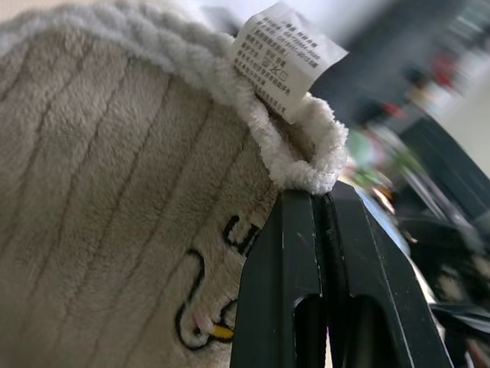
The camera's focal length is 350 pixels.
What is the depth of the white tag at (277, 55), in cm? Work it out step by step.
Actual size ≈ 2.4 cm
Endpoints: (242, 27), (312, 83)
Apparent size = sqrt((312 - 242)^2 + (83 - 27)^2) = 90 px
Depth = focal length * actual size / apparent size = 350 * 2.4 / 90 = 9.3 cm
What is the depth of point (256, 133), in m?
0.088
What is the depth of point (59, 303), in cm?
11.2
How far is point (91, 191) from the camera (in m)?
0.102
